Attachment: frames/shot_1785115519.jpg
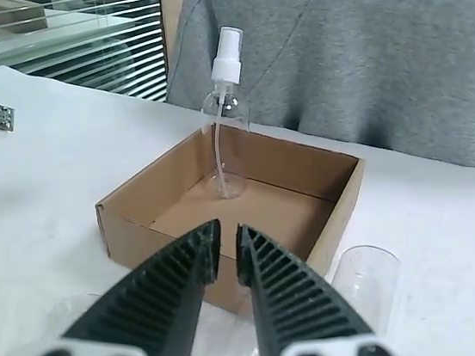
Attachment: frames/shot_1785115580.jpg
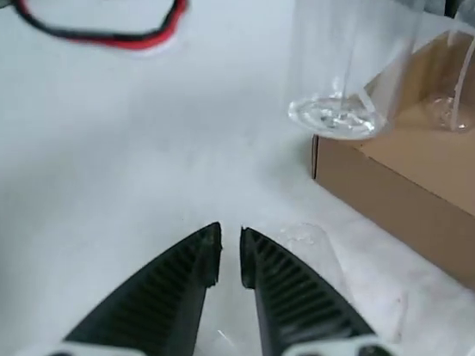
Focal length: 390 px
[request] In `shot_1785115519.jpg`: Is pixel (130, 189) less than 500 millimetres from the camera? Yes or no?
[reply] Yes.
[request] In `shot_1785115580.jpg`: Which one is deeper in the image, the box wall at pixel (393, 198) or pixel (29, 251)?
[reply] My answer is pixel (29, 251).
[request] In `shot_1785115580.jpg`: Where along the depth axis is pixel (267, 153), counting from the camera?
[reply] 298 millimetres from the camera.
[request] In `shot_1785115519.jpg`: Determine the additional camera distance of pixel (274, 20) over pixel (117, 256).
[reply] Estimated 151 millimetres.
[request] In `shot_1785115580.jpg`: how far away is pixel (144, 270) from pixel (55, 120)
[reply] About 275 millimetres.
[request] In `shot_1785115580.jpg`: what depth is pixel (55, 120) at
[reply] Looks like 339 millimetres.
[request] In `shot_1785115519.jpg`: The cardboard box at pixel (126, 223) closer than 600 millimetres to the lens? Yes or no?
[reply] Yes.
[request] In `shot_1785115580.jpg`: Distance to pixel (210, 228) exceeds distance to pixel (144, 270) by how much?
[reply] Pixel (210, 228) is 25 millimetres farther back.
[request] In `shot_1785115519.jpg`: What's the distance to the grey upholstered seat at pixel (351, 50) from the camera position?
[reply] I'd estimate 418 millimetres.
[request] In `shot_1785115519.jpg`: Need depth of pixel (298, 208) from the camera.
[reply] The camera is 361 millimetres from pixel (298, 208).
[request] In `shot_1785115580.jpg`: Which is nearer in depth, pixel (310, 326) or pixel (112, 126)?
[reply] The nearer one is pixel (310, 326).
